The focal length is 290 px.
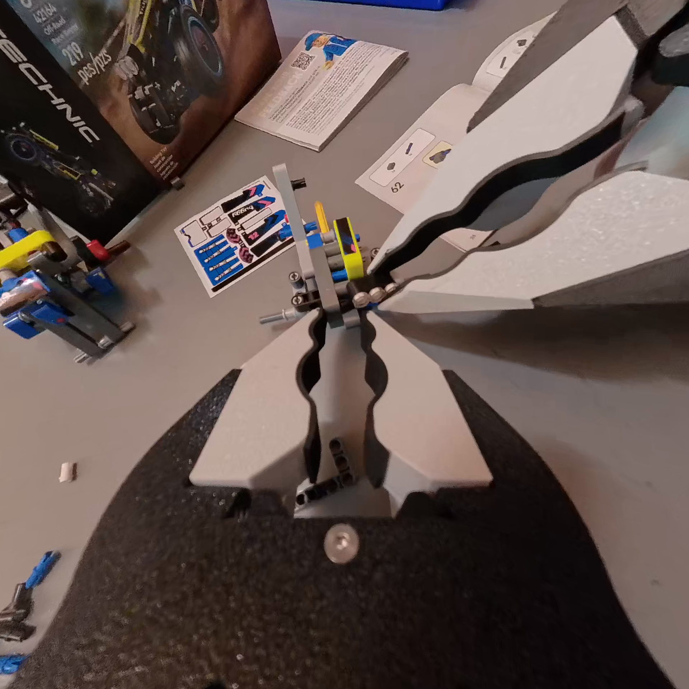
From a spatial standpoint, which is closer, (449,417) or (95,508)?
(449,417)

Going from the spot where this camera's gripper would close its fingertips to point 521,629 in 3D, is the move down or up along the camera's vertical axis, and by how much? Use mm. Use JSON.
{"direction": "down", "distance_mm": 55}

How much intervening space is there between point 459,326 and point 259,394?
0.122 metres

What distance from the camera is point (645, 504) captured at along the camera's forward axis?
0.122 m

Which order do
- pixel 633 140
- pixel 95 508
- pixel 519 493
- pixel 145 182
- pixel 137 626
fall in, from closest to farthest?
1. pixel 137 626
2. pixel 519 493
3. pixel 633 140
4. pixel 95 508
5. pixel 145 182

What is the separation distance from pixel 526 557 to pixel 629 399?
135mm

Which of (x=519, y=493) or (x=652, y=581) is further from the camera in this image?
(x=652, y=581)

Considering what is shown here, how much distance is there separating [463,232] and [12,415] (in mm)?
311

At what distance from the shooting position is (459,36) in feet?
0.874

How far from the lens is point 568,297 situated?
86 millimetres

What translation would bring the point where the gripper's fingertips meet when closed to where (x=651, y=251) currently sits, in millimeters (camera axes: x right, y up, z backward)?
(79, 10, 78)

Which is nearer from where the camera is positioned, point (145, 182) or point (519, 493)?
point (519, 493)

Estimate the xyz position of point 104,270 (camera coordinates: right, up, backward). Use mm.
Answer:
(-172, 53, -207)

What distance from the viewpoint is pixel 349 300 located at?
139 mm

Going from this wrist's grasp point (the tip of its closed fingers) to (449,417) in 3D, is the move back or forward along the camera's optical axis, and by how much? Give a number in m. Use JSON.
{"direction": "back", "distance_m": 0.074}

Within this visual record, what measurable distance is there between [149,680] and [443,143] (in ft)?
0.902

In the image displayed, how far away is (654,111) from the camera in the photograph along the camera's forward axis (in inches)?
3.43

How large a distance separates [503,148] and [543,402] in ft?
0.376

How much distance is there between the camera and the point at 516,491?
62mm

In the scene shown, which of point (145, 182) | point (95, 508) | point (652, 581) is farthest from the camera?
point (145, 182)

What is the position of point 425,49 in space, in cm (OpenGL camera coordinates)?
(7.5, 27.2, -26.6)

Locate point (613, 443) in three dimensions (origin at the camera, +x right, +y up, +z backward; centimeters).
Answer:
(12.3, -4.5, -13.2)

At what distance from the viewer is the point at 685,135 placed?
81 mm

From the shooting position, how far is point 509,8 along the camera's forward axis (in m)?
0.271

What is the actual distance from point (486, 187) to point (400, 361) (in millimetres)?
67

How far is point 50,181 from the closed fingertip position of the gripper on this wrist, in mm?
210

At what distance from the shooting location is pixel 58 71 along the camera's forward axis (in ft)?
0.543
